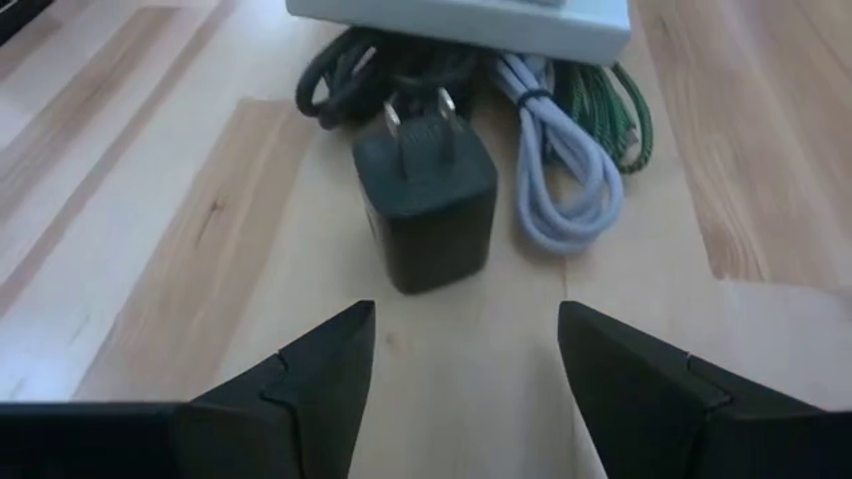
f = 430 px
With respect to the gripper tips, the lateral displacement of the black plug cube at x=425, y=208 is 1.1 cm to the left.
